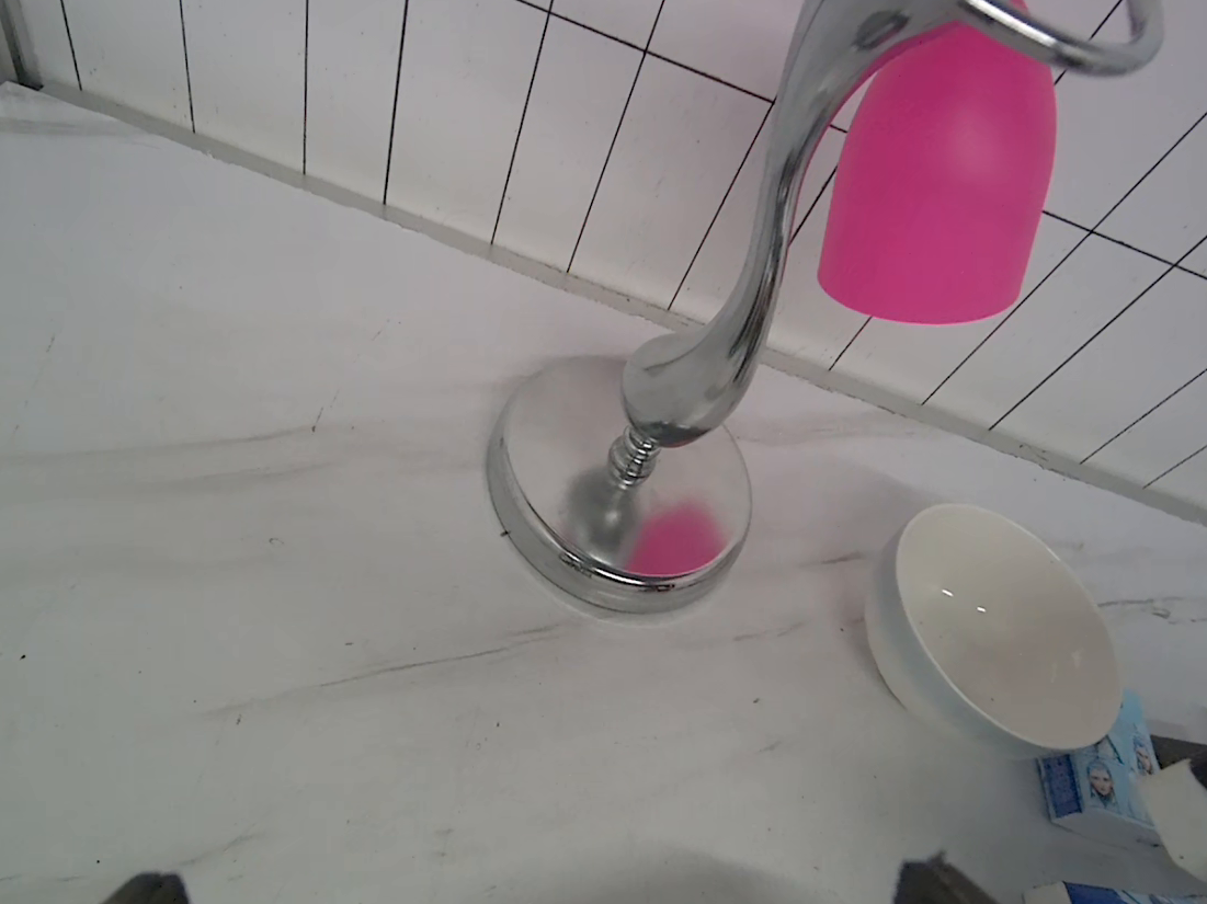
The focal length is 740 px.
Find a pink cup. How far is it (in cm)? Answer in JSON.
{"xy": [934, 185], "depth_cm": 27.0}
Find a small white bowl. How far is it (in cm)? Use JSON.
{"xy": [991, 641], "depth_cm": 39.1}
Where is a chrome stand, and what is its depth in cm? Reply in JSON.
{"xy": [623, 502], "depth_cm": 37.9}
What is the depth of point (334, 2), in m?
0.42
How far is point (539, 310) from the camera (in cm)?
46.3
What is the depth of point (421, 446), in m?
0.39
